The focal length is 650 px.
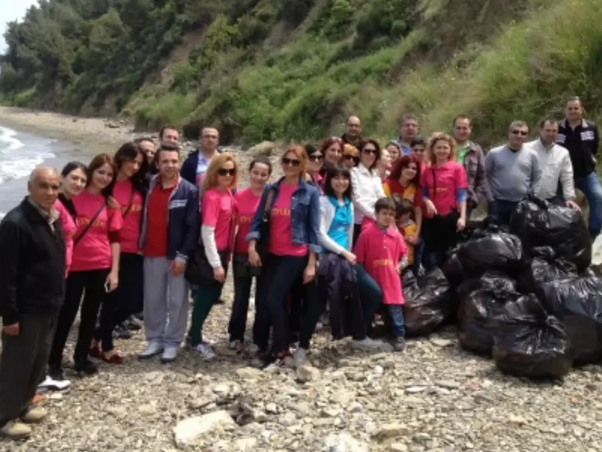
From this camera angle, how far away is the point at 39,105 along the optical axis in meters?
66.4

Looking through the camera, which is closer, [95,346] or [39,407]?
[39,407]

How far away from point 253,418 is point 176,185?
1.99m

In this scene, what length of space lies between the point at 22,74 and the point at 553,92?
261 feet

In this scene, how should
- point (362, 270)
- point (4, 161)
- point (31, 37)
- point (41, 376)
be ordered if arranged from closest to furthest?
point (41, 376), point (362, 270), point (4, 161), point (31, 37)

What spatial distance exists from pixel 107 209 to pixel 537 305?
328 centimetres

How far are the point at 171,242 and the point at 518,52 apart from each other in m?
7.36

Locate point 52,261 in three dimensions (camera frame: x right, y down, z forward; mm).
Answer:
(-1569, 221, 4191)

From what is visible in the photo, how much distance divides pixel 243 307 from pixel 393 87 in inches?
508

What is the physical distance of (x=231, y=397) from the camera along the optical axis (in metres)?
4.49

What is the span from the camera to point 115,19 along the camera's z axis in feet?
180

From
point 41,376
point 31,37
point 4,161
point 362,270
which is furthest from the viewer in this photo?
point 31,37

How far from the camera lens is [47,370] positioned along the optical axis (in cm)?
494

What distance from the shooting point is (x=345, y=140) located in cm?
670

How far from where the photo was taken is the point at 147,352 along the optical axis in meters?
5.44

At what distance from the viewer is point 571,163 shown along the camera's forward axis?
6.33 meters

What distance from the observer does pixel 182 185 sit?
17.1 ft

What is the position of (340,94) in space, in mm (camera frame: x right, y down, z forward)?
(1168, -3925, 19261)

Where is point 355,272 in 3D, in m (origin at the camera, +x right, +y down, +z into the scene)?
(0.44, 0.37, 5.24)

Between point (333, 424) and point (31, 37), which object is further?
point (31, 37)

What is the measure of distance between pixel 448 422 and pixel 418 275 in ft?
6.84

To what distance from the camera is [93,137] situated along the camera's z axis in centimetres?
3524
